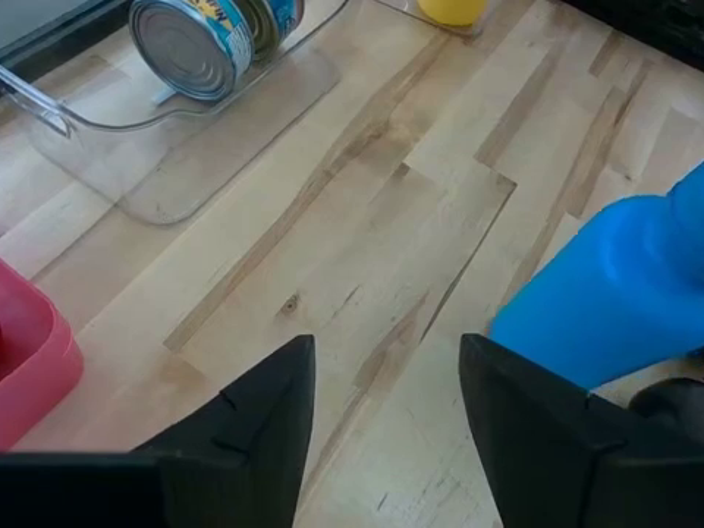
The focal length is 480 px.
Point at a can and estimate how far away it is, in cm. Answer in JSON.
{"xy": [191, 35], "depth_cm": 32.3}
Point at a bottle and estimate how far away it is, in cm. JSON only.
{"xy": [638, 295], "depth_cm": 18.5}
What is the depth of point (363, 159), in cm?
38.0
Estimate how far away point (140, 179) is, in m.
0.343
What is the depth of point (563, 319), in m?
0.224
